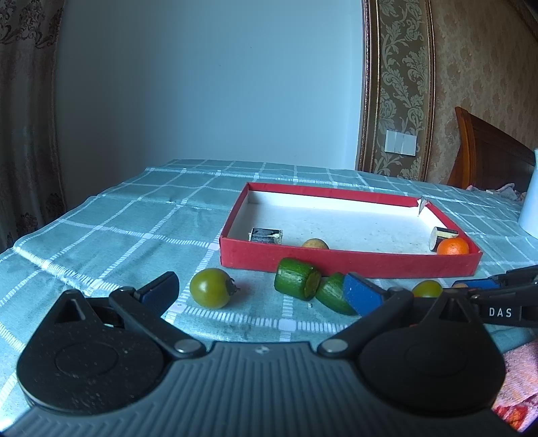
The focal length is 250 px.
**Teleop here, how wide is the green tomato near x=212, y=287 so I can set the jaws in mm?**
33

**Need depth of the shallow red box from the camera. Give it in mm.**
348

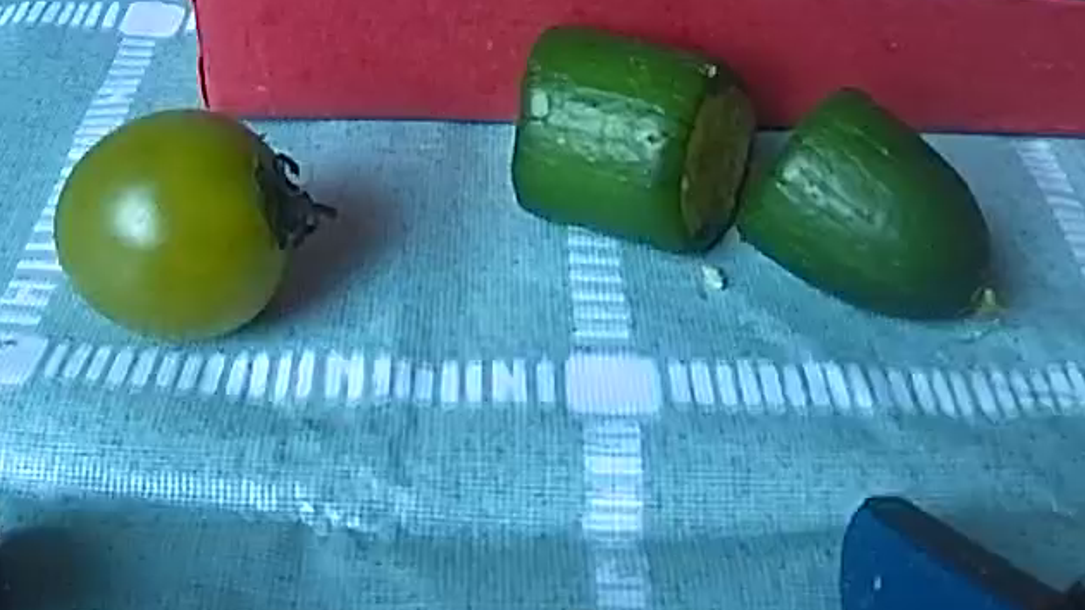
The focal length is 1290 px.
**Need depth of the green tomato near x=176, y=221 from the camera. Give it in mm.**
171

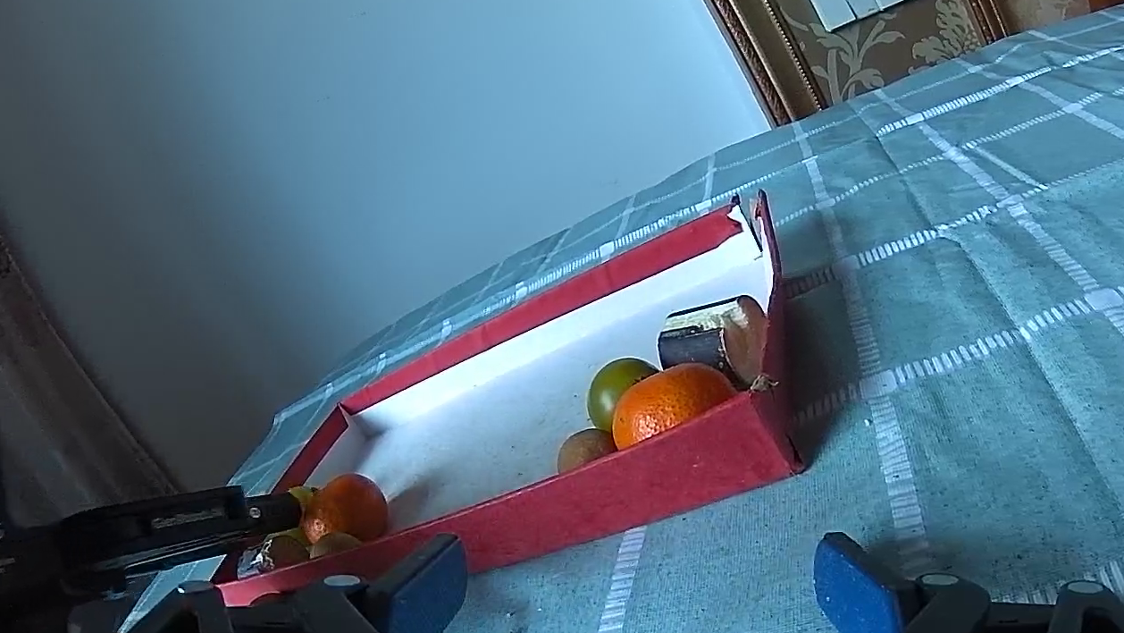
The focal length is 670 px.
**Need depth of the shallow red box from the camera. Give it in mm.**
371

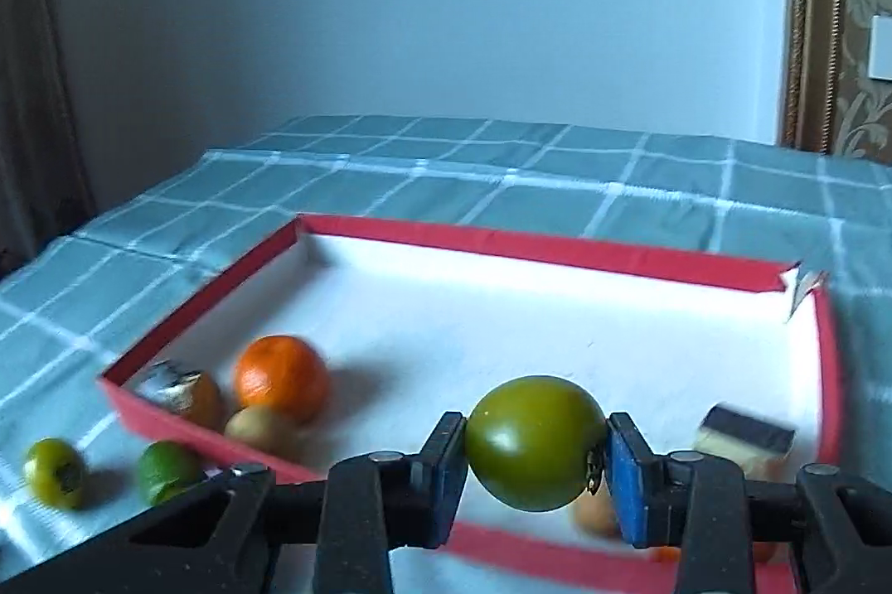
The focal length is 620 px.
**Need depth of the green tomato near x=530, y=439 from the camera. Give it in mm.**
126

